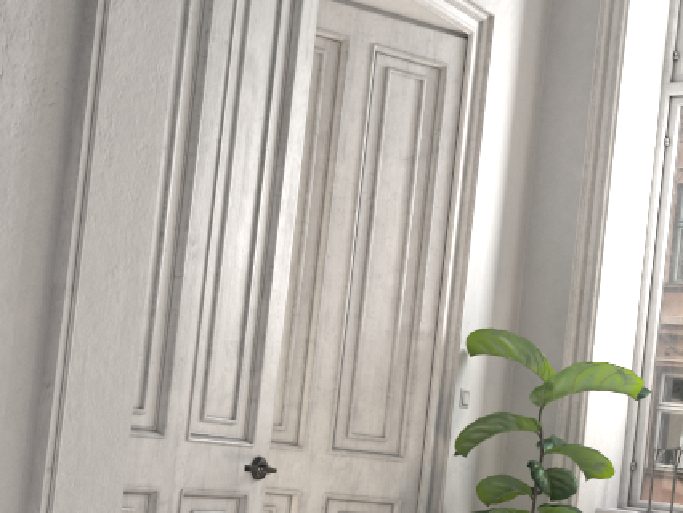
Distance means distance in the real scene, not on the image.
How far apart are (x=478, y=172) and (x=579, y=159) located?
66 cm

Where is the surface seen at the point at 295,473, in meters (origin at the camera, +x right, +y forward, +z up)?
(-0.17, 5.45, -0.84)

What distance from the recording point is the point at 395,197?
19.0ft

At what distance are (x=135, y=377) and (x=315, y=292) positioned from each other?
1.42 m

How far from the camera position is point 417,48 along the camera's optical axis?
5.87 meters

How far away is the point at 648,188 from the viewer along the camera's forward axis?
22.1ft

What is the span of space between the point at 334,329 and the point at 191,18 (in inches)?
60.8

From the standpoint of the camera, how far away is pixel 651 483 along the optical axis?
6406 mm

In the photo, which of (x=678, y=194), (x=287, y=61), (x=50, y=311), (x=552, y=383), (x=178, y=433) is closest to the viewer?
(x=50, y=311)

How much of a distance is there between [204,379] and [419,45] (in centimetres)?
192

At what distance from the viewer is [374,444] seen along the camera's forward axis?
5691mm

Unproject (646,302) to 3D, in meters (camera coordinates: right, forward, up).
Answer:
(1.38, 6.68, -0.22)

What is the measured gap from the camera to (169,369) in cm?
443

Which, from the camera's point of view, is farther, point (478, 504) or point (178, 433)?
point (478, 504)

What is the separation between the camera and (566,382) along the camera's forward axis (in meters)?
5.81

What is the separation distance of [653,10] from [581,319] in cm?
146

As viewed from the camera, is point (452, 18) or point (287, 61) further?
point (452, 18)

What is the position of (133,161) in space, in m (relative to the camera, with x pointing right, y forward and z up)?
(-0.62, 4.23, 0.28)

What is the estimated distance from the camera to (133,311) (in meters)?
4.24

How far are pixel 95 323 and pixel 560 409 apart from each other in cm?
277

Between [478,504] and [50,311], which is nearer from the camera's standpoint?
[50,311]

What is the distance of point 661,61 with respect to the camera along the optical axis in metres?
6.81

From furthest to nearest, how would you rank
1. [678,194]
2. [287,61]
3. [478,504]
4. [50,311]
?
[678,194]
[478,504]
[287,61]
[50,311]
